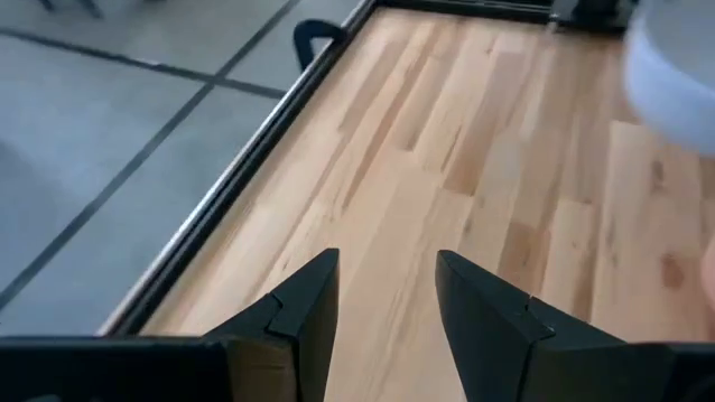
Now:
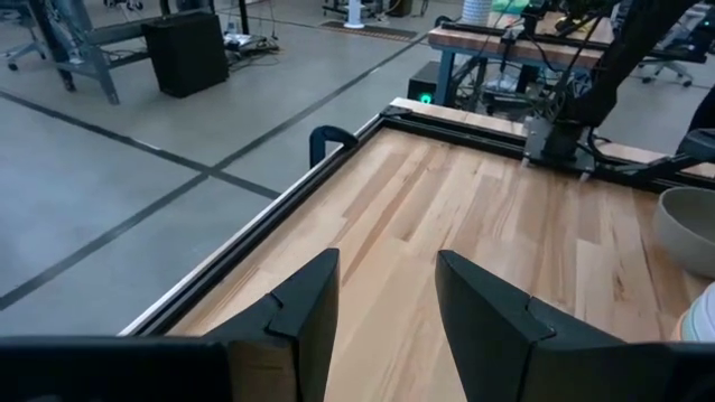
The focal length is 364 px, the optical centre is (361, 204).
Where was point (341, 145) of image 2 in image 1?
[330, 39]
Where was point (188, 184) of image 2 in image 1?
[195, 98]
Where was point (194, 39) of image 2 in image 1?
out of view
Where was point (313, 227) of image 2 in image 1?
[307, 148]
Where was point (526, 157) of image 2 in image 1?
[553, 20]
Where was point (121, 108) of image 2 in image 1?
[107, 21]
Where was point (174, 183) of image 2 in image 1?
[180, 100]
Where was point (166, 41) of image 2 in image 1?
out of view
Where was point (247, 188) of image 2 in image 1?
[254, 93]
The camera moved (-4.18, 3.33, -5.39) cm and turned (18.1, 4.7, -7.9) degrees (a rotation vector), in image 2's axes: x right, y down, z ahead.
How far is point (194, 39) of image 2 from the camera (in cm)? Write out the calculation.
Same point in image 1: out of view, so can't triangulate
Estimated depth ≈ 312.2 cm
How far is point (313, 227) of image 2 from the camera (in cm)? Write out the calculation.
Same point in image 1: (307, 148)
Lens distortion: small
With the camera's turn undone = (307, 148) rotated by (-18.1, -4.7, 7.9) degrees = (276, 255)
Shift in x = 276 - 313 = -37 px
Pixels from centre = 276 - 361 = -85 px
Depth = (focal length · move right - pixels from centre · move ahead) / shift = (364 · (-4.18) - (-85) · (-5.39)) / (-37) = (-1521.52 - 458.15) / (-37) = -1979.67 / (-37) = 53.5 cm
